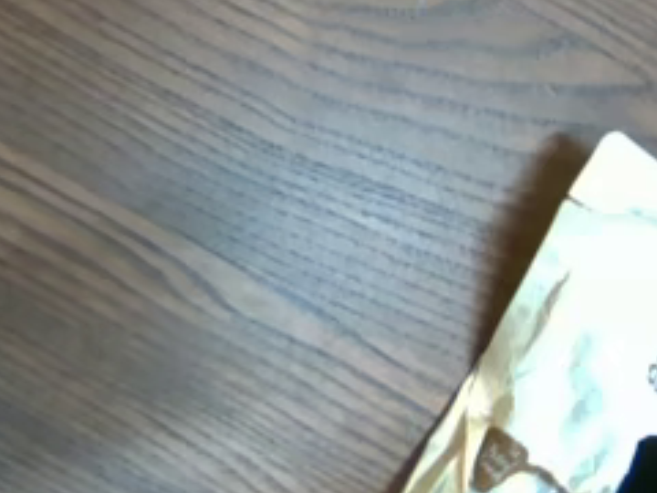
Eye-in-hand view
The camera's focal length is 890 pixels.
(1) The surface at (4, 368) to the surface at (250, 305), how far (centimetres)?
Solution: I get 8 cm.
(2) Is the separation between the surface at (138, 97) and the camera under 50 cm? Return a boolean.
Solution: true
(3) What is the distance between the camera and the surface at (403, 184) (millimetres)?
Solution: Roughly 301 mm from the viewpoint.
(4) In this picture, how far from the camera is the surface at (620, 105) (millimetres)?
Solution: That's 317 mm.
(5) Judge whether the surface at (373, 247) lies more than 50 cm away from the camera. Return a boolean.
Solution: false
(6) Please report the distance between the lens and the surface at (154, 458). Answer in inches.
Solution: Around 11 in.
